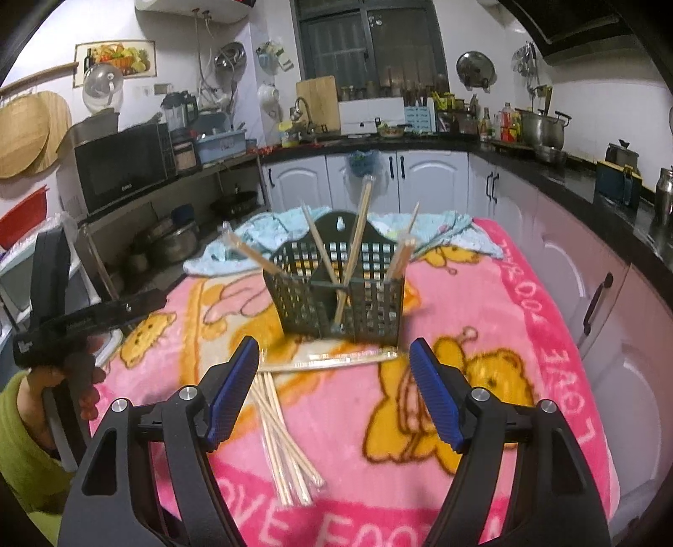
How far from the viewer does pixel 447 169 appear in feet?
4.11

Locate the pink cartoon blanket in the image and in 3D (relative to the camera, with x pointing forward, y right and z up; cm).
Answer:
(504, 335), at (30.6, 24.6, -8.5)

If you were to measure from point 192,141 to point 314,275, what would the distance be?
1104mm

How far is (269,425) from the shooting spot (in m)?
0.25

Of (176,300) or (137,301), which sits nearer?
(137,301)

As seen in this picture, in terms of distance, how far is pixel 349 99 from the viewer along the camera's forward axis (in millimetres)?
1673

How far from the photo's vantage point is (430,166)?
127.4cm

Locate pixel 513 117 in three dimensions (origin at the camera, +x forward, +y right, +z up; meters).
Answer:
(1.063, 1.100, 0.974)

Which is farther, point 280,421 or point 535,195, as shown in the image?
point 535,195

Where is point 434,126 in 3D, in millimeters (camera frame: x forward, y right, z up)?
(1548, 733, 1090)

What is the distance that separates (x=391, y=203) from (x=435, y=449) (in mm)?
1418

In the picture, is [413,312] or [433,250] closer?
[413,312]

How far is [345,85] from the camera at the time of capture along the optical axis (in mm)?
1670

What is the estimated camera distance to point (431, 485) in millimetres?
171

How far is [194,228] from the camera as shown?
1.06 meters

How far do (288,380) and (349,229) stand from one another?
0.699 ft

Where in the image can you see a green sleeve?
(26, 441)

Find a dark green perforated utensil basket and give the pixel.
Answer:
(341,291)

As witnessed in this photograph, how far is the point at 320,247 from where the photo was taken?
1.137ft

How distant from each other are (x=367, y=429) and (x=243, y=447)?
14.0 centimetres

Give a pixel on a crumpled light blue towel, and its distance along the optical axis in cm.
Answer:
(421, 231), 56.6 cm
